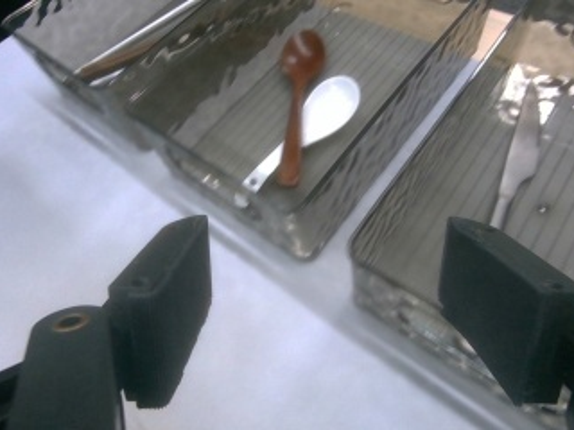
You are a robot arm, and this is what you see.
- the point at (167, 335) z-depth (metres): 0.071
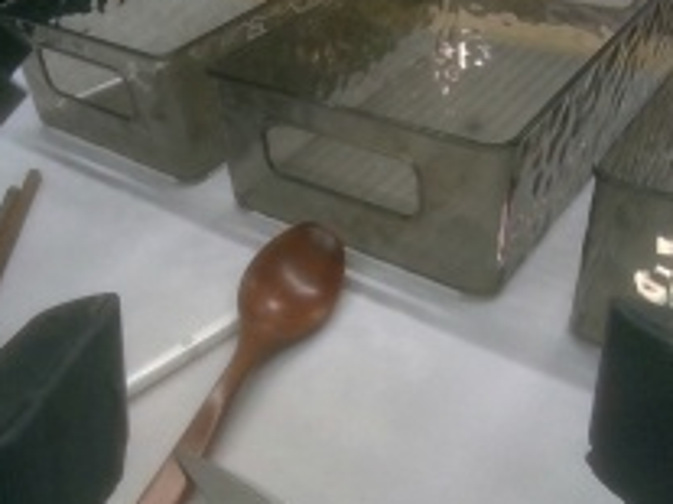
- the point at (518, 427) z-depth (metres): 0.257
